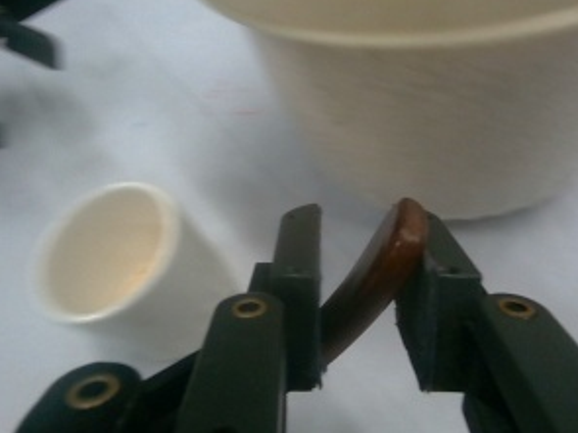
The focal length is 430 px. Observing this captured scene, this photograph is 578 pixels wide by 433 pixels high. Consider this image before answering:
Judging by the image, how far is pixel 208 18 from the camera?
0.367 meters

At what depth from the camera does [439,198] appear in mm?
174

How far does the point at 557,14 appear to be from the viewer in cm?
8.8

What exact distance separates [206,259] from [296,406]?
0.250 feet

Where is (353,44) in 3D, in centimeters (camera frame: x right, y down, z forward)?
(1.6, -4.3, 10.5)

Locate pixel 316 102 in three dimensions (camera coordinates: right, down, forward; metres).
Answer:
(0.010, -0.040, 0.151)

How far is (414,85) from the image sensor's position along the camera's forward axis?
12.0 centimetres

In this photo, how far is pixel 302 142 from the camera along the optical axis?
0.265 meters

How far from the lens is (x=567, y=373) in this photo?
5.4cm

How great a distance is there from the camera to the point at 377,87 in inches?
4.96

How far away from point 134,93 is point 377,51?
275 millimetres

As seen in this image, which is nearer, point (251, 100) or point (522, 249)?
point (522, 249)

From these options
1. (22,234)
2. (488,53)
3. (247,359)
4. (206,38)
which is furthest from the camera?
(206,38)

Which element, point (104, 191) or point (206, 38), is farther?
point (206, 38)

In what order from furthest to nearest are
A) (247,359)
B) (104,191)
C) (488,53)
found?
(104,191), (488,53), (247,359)

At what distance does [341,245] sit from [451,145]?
92 millimetres

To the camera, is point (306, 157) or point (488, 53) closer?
point (488, 53)

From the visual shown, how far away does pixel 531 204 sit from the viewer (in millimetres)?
183

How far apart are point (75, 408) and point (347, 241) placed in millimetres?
175

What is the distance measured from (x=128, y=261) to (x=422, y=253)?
176 millimetres

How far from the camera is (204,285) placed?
19.0 cm

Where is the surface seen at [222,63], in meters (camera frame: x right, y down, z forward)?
(-0.050, -0.117, 0.329)

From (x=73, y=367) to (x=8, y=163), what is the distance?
188 millimetres
